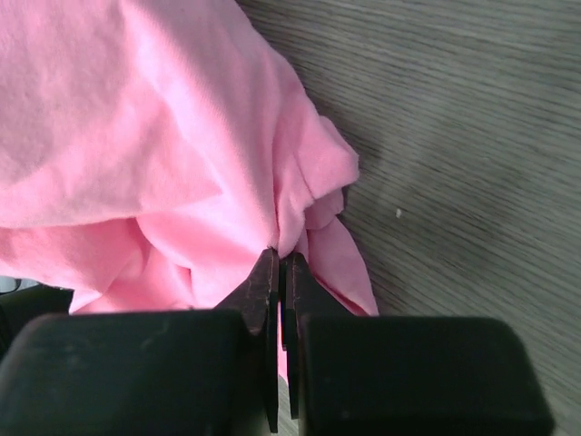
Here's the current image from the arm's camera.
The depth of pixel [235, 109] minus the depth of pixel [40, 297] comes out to -21.4 cm.
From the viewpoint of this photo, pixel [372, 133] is 13.7 cm away.
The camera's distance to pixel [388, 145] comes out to 13.4 cm.
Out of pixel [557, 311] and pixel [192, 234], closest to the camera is pixel [557, 311].
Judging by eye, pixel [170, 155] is 12.7 cm from the camera.
